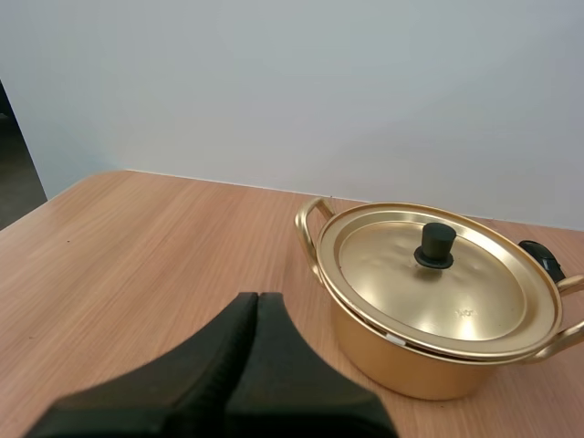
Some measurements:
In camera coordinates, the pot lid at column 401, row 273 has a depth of 244 mm.
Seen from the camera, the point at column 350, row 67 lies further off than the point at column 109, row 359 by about 151 mm.
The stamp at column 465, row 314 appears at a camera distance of 218 mm.
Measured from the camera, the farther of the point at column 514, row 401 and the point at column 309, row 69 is the point at column 309, row 69.
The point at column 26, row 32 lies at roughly 429 mm from the camera.
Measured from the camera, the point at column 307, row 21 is 383 mm away.
